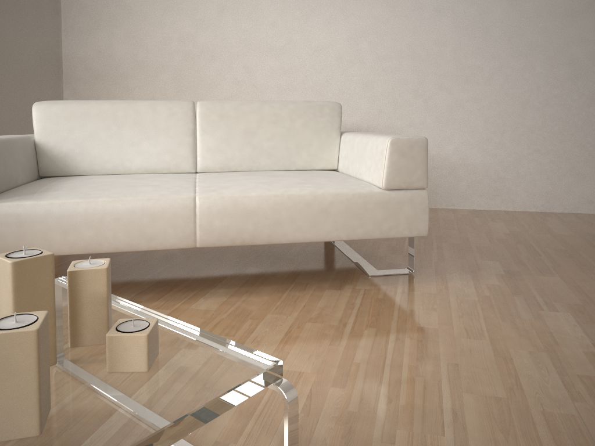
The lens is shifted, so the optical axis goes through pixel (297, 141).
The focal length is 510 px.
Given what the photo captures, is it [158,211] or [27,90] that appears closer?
[158,211]

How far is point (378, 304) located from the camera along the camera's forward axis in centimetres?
177

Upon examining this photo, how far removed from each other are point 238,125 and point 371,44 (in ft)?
5.43

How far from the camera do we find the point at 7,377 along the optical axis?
624 mm

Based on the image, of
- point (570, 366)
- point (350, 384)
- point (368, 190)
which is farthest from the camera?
point (368, 190)

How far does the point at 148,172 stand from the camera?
2.35 meters

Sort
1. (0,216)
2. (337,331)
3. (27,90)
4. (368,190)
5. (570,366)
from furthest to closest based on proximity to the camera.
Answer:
1. (27,90)
2. (368,190)
3. (0,216)
4. (337,331)
5. (570,366)

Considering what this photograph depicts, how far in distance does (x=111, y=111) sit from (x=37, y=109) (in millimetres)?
323

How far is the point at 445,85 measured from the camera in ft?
11.9

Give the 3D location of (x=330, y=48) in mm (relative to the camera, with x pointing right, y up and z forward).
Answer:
(250, 697, 3808)

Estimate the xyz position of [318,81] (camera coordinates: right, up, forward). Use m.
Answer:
(0.16, 0.46, 3.84)

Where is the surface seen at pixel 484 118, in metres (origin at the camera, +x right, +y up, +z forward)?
(1.31, 0.16, 3.56)

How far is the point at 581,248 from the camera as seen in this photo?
99.2 inches

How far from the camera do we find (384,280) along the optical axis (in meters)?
2.04

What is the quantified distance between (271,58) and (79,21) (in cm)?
173

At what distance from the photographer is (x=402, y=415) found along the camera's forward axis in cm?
111

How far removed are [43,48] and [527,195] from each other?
12.8 ft

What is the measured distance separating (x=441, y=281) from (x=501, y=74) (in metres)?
2.01

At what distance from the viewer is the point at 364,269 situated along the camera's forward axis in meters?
2.17

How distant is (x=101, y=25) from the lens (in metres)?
4.27

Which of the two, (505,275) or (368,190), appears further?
(505,275)

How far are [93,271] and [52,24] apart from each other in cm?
396

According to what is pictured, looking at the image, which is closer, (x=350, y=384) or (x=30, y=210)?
(x=350, y=384)
